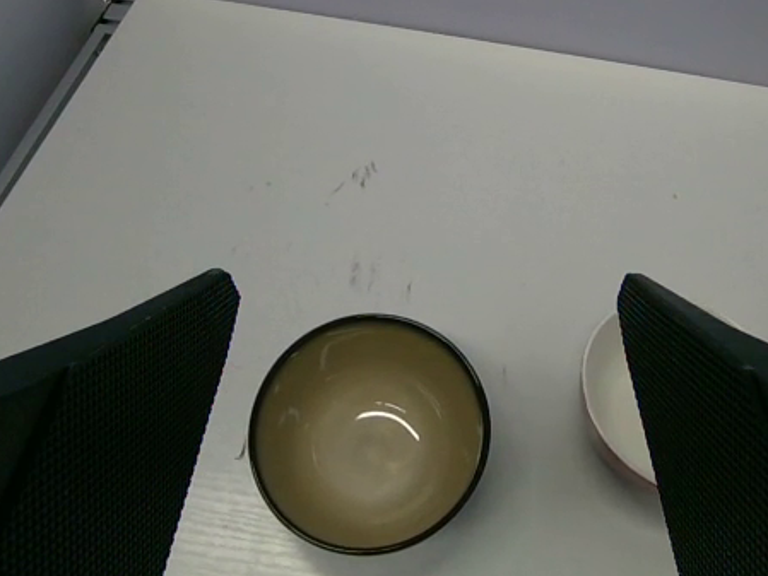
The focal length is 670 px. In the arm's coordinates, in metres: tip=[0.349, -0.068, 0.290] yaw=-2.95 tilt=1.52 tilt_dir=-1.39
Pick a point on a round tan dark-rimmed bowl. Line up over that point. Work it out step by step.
Round tan dark-rimmed bowl: at (372, 419)
Going straight down, the gripper lands at: (392, 523)
Gap right in the picture: about -0.015 m
Gap up in the picture: about 0.059 m
Picture right, in the arm's axes = (cos(yaw), sin(yaw)) = (cos(-2.95), sin(-2.95)) = (-0.982, -0.190)
Picture up, in the arm's axes = (-sin(yaw), cos(yaw)) = (0.190, -0.982)
Move = gap right * picture right + gap up * picture up = -0.015 * (-0.982, -0.190) + 0.059 * (0.190, -0.982) = (0.026, -0.055) m
Target = tip + move = (0.349, -0.068) + (0.026, -0.055) = (0.375, -0.123) m
Distance to move = sqrt(0.026^2 + (-0.055)^2) = 0.061 m
Already lined up (within 0.02 m)? 0.061 >= 0.02, so no
